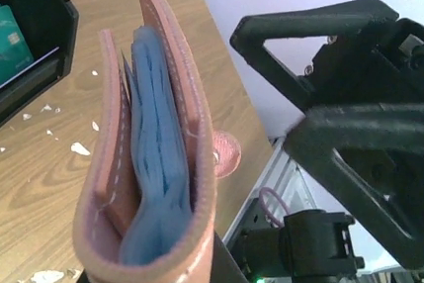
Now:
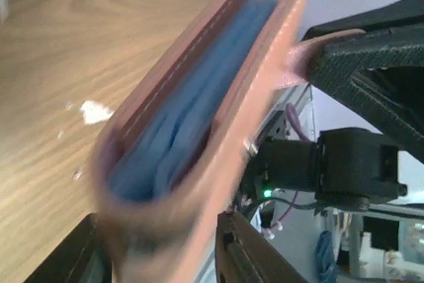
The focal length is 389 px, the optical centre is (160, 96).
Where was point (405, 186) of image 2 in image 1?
[361, 258]
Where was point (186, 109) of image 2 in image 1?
moved
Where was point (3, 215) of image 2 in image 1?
out of view
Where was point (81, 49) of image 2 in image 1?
[25, 235]
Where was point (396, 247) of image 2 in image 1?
out of view
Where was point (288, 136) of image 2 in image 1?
[267, 221]
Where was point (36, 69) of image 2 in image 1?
out of view
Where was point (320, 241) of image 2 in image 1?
out of view
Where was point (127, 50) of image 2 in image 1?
[69, 217]
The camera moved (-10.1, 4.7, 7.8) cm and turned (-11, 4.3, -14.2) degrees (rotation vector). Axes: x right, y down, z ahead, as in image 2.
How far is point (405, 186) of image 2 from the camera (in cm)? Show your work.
Match in image 1: (361, 258)
Lens distortion: small
Corrected for the turn = (361, 258) rotated by (11, -4.3, 14.2) degrees = (282, 209)
Shift in x = 282 - 405 = -123 px
Pixels from centre = 282 - 160 = 122 px
Depth = (focal length * move right - pixels from centre * move ahead) / shift = (389 * (-10.1) - 122 * 7.8) / (-123) = (-3928.9 - 951.6) / (-123) = -4880.5 / (-123) = 39.7 cm
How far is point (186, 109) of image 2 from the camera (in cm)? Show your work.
Match in image 1: it moved, so can't triangulate
Estimated depth ≈ 9.7 cm
